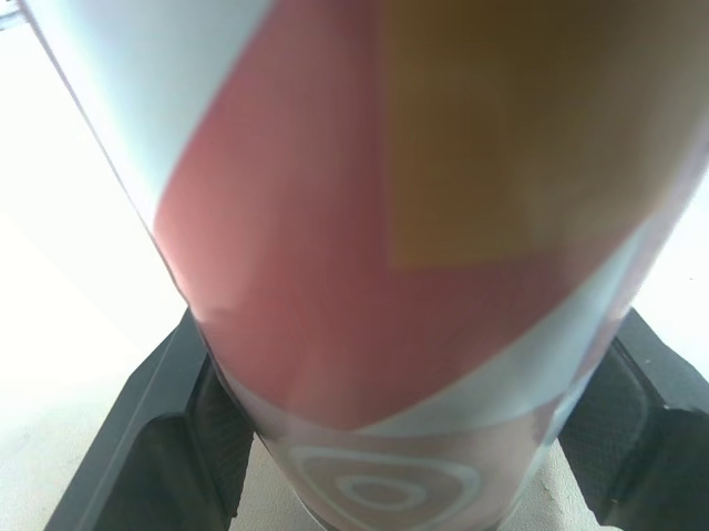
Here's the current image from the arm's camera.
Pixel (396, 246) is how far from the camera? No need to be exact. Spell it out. Four centimetres
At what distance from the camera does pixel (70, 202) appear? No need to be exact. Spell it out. Seventeen centimetres
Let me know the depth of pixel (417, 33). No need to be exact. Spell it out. Three centimetres
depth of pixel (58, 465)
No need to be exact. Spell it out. Nine centimetres
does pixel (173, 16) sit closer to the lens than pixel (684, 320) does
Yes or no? Yes
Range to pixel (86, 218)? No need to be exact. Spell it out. Sixteen centimetres
